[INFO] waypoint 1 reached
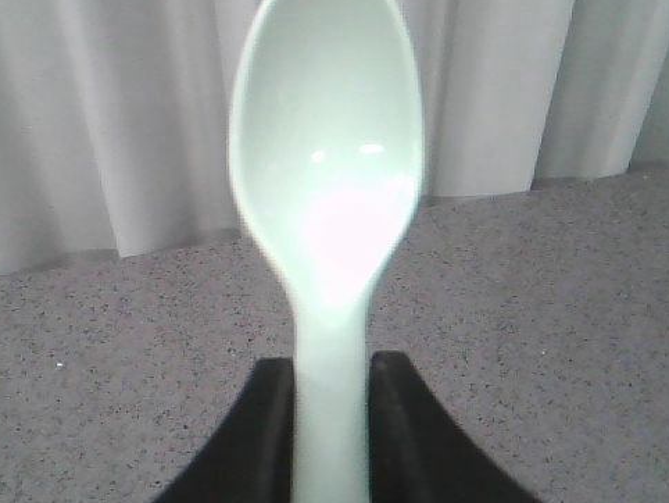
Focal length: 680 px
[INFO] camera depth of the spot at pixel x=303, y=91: 142 mm
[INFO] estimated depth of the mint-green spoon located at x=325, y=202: 142 mm
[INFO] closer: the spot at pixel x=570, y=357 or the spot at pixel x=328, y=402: the spot at pixel x=328, y=402
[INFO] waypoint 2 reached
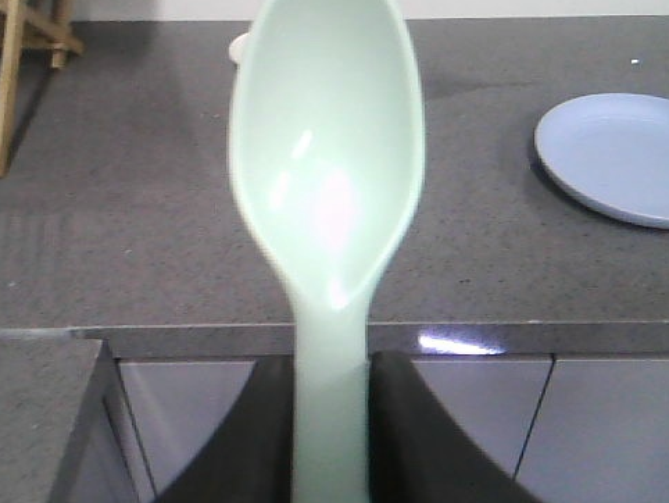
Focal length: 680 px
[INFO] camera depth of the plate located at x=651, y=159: 756 mm
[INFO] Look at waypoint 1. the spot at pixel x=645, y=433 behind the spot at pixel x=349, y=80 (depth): 375 mm
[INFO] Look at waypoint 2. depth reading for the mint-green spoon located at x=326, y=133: 143 mm
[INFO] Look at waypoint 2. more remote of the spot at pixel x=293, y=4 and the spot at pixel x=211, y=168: the spot at pixel x=211, y=168
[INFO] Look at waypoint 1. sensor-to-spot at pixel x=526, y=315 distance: 607 mm
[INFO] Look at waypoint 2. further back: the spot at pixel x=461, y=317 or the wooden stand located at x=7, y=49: the wooden stand located at x=7, y=49
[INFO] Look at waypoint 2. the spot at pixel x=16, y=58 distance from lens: 761 mm
